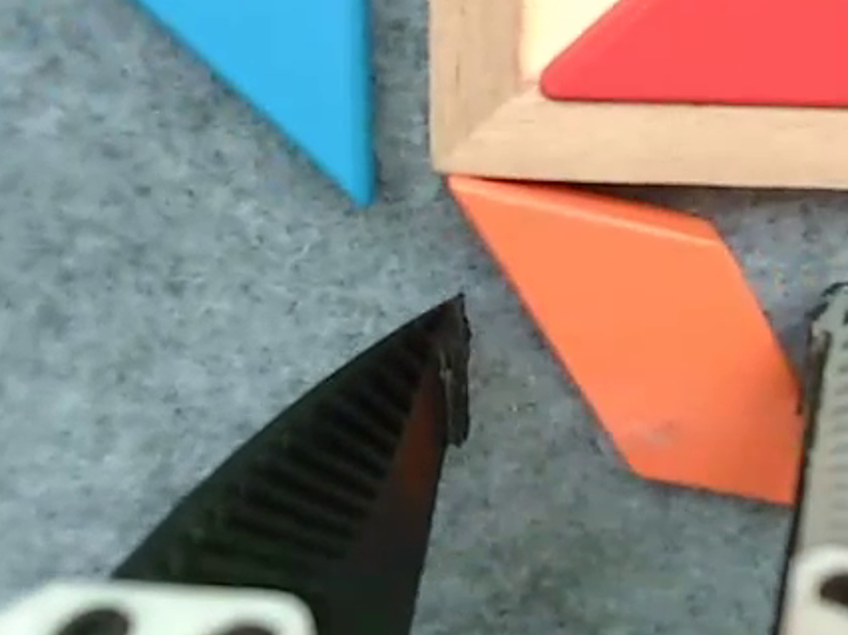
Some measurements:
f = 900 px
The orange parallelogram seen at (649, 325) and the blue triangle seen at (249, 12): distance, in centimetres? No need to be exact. 6 centimetres
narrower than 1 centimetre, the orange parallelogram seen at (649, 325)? no
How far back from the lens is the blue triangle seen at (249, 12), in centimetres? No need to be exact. 10 centimetres
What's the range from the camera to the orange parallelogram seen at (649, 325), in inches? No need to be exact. 4 inches
